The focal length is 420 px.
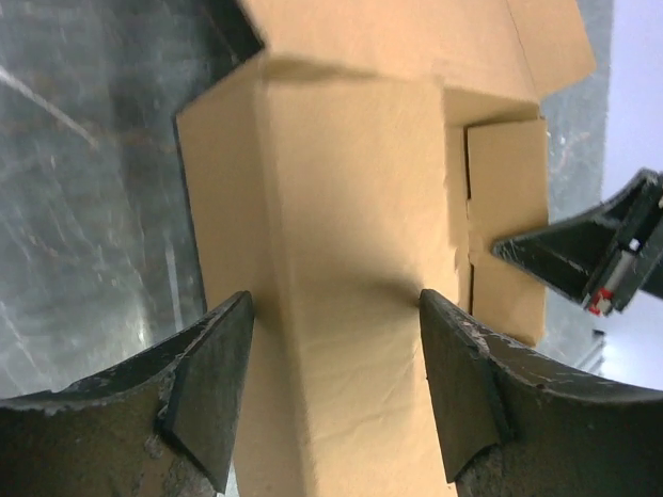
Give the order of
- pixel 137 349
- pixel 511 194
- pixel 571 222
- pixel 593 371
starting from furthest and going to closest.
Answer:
pixel 593 371
pixel 511 194
pixel 571 222
pixel 137 349

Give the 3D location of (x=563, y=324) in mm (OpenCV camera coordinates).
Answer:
(319, 105, 565)

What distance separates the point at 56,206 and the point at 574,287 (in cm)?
32.0

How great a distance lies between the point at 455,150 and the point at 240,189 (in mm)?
239

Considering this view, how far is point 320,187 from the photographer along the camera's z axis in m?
0.13

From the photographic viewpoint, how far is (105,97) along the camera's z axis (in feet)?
0.54

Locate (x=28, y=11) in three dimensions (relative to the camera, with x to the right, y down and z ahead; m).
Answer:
(-0.106, -0.083, 0.145)

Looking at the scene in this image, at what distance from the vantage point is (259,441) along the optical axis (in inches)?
6.67

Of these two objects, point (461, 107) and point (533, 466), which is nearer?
point (533, 466)

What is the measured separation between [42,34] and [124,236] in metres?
0.08

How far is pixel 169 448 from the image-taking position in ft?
0.25

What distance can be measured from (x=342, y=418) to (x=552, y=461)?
0.308 feet

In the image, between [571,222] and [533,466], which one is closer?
[533,466]

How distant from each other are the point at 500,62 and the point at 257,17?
0.20 m

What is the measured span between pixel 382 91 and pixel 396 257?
0.190 feet

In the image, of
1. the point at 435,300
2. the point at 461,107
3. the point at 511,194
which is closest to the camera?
the point at 435,300

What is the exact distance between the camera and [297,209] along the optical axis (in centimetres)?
13.0

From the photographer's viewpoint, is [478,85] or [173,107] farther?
[478,85]

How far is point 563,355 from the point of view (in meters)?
0.58

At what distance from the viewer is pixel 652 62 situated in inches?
23.60

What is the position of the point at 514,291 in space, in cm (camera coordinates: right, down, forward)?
(15.3, 3.6, 34.6)

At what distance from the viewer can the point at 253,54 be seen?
8.05 inches

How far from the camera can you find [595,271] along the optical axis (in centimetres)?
28.9
